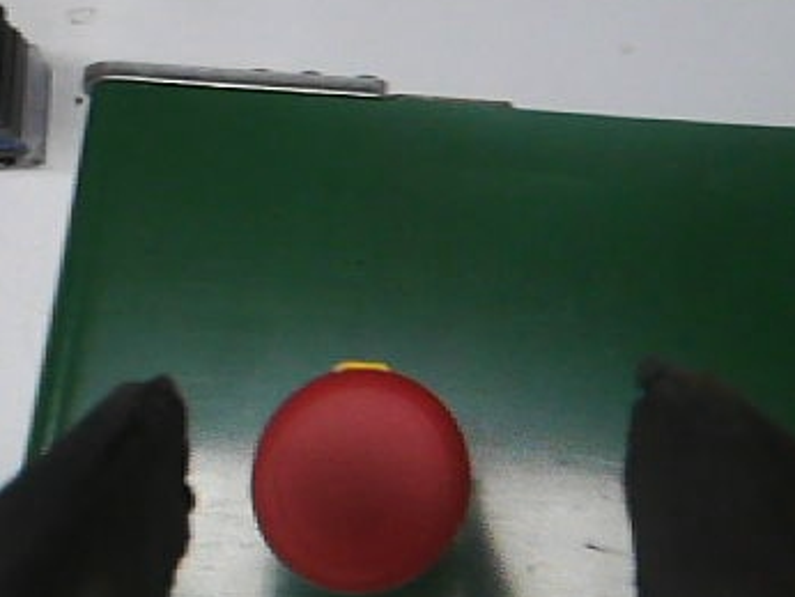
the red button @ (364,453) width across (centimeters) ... 3.5
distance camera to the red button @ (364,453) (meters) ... 0.184
